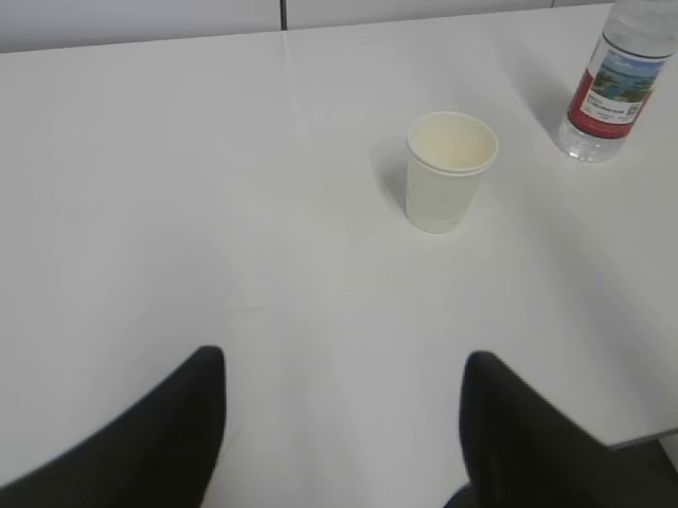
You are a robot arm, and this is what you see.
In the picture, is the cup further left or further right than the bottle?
left
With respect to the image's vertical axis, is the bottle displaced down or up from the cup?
up
